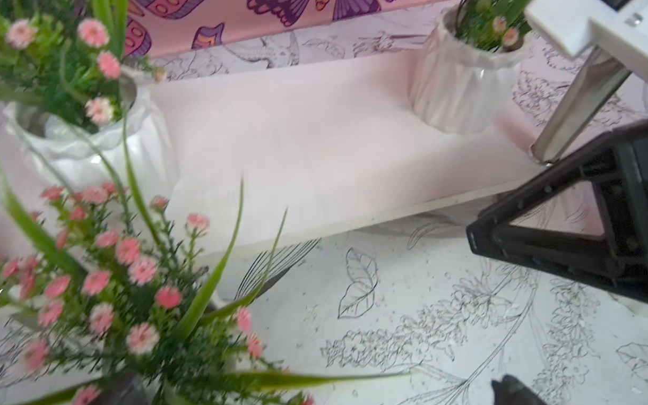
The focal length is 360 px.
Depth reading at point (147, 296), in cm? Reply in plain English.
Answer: In camera coordinates, point (147, 296) has a depth of 15.6 cm.
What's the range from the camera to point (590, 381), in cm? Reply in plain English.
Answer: In this image, the depth of point (590, 381) is roughly 29.8 cm.
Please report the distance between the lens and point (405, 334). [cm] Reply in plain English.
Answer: The distance from the camera to point (405, 334) comes out to 30.6 cm.
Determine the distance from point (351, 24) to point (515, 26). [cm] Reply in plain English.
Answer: The distance of point (351, 24) from point (515, 26) is about 35.0 cm.
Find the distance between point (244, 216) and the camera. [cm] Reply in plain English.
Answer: The distance between the lens and point (244, 216) is 27.9 cm.
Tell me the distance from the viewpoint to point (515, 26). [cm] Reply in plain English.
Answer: Seen from the camera, point (515, 26) lies at a depth of 28.0 cm.
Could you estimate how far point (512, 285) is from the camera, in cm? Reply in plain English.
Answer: Point (512, 285) lies at roughly 33.9 cm from the camera.
